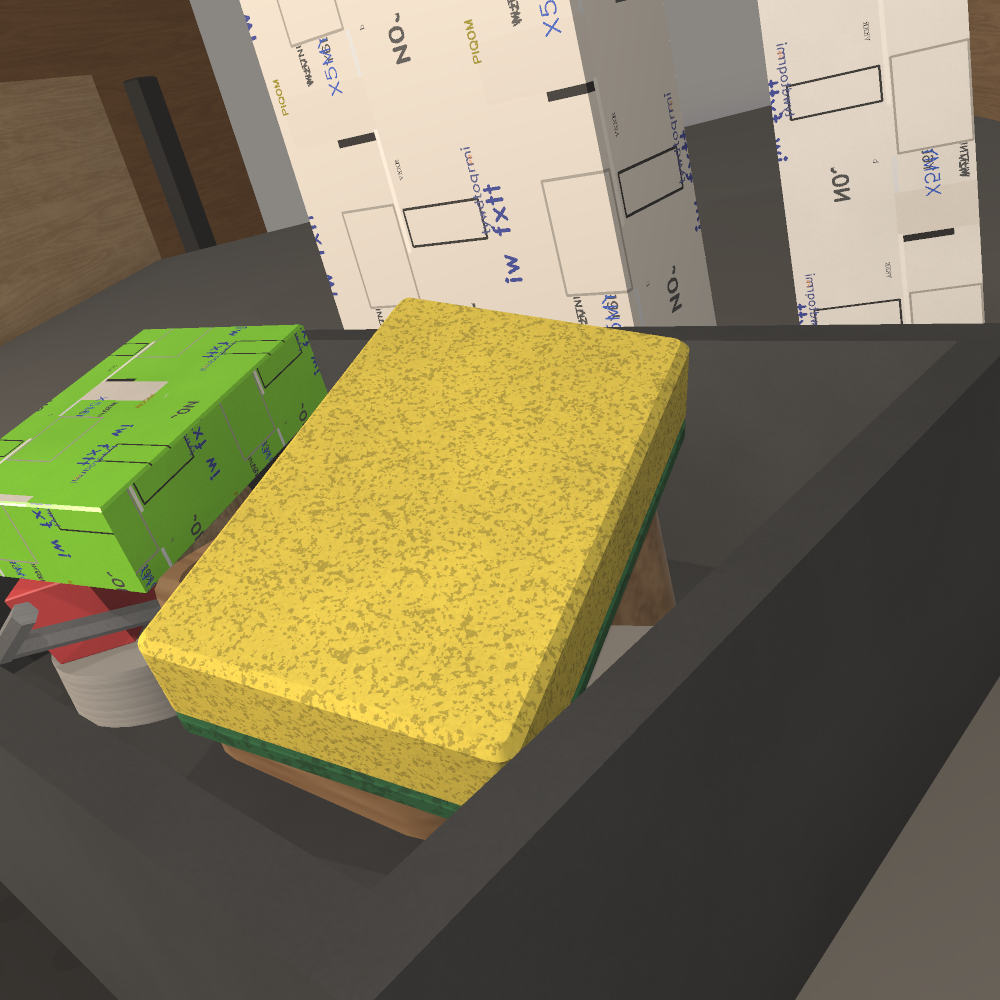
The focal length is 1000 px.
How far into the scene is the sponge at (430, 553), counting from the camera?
183 mm
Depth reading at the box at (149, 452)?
271 mm
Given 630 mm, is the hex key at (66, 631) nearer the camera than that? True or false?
true
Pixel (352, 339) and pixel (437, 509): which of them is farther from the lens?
pixel (352, 339)
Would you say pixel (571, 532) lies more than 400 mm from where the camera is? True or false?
false
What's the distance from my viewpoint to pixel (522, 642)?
167 mm
